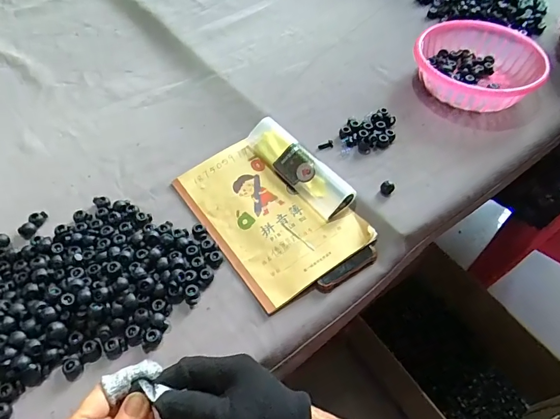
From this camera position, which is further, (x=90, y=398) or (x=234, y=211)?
(x=234, y=211)

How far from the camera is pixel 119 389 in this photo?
303mm

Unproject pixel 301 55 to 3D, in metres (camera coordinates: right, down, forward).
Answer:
(0.033, -0.241, 0.623)

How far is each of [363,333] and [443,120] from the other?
1.367 ft

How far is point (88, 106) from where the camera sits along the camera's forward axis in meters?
0.581

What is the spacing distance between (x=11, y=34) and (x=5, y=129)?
0.854 feet

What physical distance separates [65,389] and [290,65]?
1.635 feet

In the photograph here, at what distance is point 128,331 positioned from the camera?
370 millimetres

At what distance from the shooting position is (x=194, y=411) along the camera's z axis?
0.289 metres

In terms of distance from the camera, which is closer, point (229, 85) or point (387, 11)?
point (229, 85)

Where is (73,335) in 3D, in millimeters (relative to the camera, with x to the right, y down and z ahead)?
(-190, 116, 368)

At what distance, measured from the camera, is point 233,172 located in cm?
48.8

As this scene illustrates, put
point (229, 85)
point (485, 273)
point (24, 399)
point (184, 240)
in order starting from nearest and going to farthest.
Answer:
1. point (24, 399)
2. point (184, 240)
3. point (229, 85)
4. point (485, 273)

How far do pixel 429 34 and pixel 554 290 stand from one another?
0.633 metres

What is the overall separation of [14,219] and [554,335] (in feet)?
3.648

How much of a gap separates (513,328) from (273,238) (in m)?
0.568

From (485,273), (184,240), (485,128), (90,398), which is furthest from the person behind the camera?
(485,273)

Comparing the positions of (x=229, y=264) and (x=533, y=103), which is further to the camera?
(x=533, y=103)

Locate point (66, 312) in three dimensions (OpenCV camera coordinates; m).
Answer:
(-0.198, 0.096, 0.370)

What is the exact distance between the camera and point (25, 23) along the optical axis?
2.346ft

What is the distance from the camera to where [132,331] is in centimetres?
37.0

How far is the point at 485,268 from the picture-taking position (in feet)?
2.676

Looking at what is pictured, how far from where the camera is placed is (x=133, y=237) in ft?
1.426
